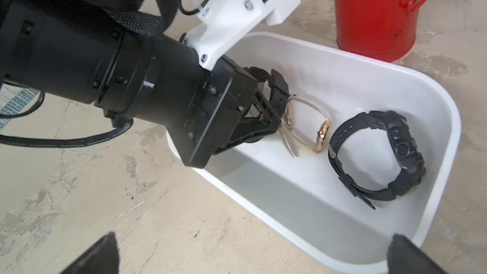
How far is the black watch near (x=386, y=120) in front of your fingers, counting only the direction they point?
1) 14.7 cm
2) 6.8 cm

1) 14.7 cm

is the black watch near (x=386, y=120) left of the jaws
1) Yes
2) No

2) No

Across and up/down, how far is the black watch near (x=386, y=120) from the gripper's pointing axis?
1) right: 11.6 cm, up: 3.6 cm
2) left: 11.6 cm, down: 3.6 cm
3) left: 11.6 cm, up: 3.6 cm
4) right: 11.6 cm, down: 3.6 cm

4) right: 11.6 cm, down: 3.6 cm

